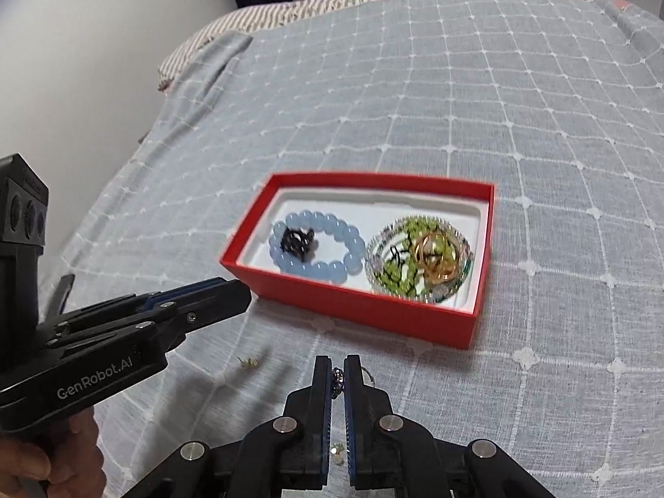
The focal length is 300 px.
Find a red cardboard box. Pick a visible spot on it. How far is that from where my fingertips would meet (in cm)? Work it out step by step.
Where the fingertips would meet: pixel (341, 369), depth ~ 12.9 cm
Red cardboard box: pixel (370, 201), depth ~ 21.6 cm
Forward = object depth - fingertip depth = 21.6 - 12.9 = 8.7 cm
Right of the fingertips ~ 2.2 cm
Down from the fingertips ~ -10.0 cm
Straight-line distance = sqrt(forward**2 + right**2 + down**2) = sqrt(8.7**2 + 2.2**2 + (-10.0)**2) = 13.4 cm
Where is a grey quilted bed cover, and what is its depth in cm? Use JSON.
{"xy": [581, 206], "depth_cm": 19.5}
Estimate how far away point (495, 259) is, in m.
0.20
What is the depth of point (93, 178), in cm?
111.6
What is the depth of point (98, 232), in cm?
50.0
